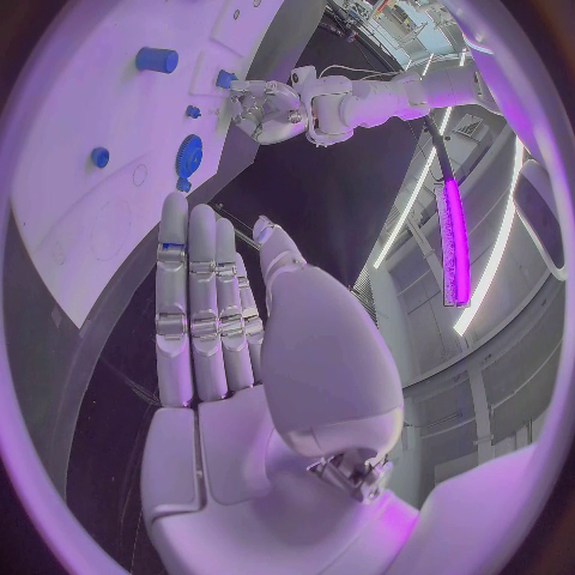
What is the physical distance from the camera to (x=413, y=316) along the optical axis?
8.068 feet

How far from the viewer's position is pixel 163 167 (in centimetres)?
17.1

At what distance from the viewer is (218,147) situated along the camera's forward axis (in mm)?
306

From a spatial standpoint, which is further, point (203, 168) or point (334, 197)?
point (334, 197)

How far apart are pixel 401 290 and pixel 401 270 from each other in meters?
0.381

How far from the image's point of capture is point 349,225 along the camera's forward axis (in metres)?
1.121

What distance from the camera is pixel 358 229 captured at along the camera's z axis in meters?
1.133

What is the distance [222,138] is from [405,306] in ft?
11.792

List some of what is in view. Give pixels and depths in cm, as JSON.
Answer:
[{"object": "gear", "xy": [188, 155], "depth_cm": 19.5}]

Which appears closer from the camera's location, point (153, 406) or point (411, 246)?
point (153, 406)

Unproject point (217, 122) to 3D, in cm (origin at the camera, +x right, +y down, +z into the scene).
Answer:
(-12.3, -25.1, 23.7)

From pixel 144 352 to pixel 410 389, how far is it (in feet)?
8.649

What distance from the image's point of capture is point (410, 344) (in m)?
2.250

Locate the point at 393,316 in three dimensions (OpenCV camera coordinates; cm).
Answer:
(180.0, 38.8, 225.0)

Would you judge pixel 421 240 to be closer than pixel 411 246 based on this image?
Yes

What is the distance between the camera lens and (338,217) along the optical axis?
1089 millimetres

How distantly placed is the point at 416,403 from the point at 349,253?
1.989m

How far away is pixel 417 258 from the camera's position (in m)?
2.597
